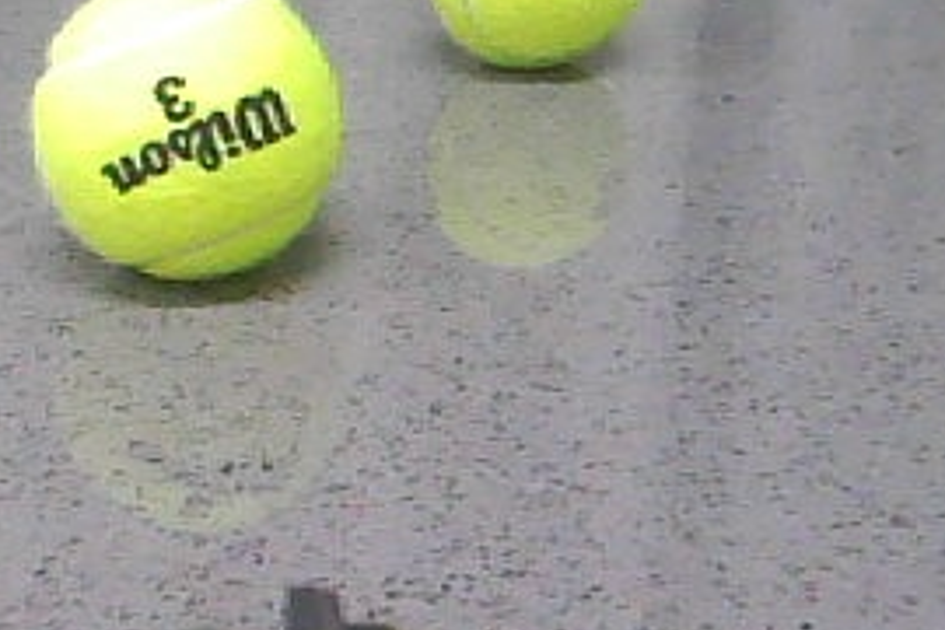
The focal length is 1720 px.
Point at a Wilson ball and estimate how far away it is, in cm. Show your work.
Position in the image: (190, 96)
Edge pixels: (33, 122), (341, 122)
Size in pixels = 341 - 33 = 308 px
True size ≈ 6.5 cm
Depth = focal length · true size / size in pixels = 1720 · 6.5 / 308 = 36.3 cm
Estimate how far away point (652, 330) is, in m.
0.36
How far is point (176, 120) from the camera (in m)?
0.35
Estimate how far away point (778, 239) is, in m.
0.40
